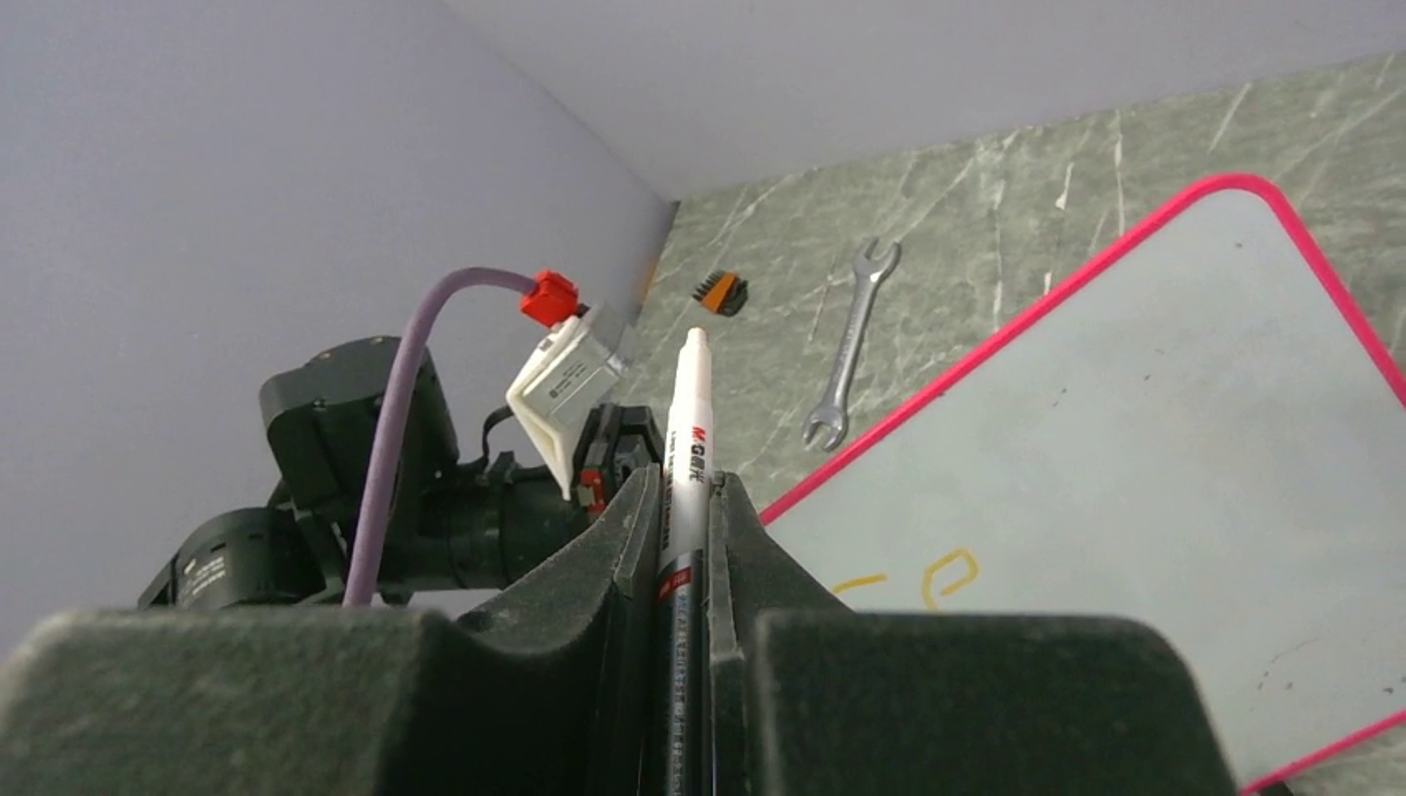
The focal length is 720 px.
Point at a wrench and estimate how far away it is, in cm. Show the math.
Location: (846, 350)
Opposite edges: (825, 428), (877, 260)
Size in the image = √((877 - 825)² + (428 - 260)²) = 176 px
Real size ≈ 17.9 cm
Depth = focal length · real size / size in the image = 720 · 17.9 / 176 = 73.2 cm
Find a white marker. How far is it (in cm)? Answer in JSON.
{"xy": [690, 398], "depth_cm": 15.9}
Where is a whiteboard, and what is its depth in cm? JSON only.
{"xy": [1144, 417], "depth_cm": 31.6}
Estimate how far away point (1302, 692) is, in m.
0.360
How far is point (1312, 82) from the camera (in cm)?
52.9
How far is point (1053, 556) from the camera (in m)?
0.344
